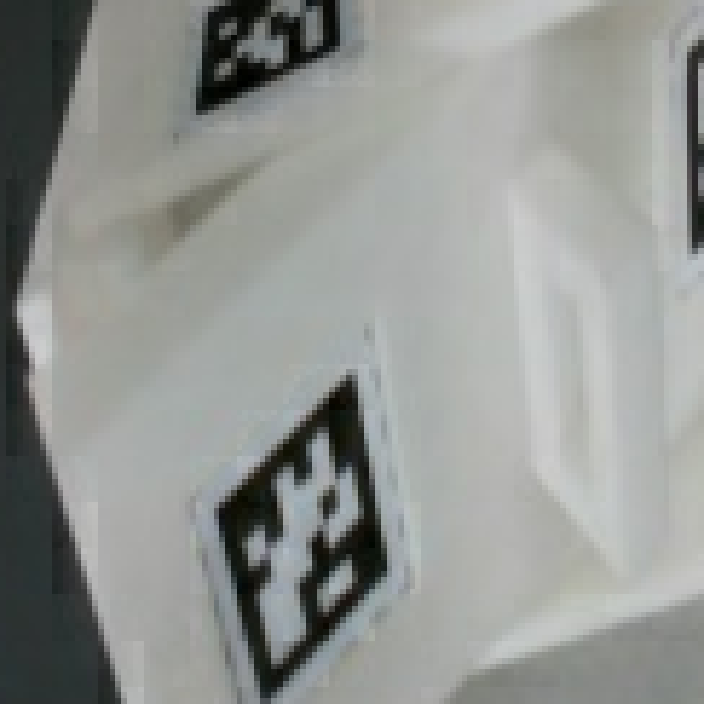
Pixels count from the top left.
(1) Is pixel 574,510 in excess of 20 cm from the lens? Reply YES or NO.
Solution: NO.
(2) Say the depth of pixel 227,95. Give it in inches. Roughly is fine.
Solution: Around 5 in.
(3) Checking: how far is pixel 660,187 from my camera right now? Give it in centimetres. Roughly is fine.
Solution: Around 13 cm.
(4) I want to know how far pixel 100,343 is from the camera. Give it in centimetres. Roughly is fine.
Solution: Around 10 cm.
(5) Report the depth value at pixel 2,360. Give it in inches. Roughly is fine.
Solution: Around 7 in.
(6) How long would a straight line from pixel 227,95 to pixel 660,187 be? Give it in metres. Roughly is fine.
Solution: Around 0.06 m.
